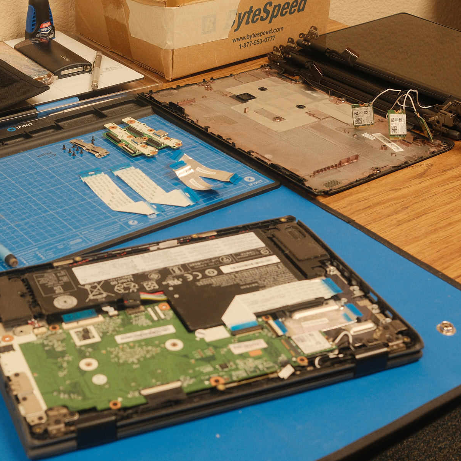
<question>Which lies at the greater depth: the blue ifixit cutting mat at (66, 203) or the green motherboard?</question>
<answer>The blue ifixit cutting mat</answer>
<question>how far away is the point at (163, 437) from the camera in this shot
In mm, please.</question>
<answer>558 millimeters</answer>
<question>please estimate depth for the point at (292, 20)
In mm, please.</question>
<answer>1076 millimeters</answer>
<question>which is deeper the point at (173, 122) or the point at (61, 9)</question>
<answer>The point at (61, 9)</answer>
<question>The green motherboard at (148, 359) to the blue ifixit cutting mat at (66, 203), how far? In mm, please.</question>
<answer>222 millimeters</answer>
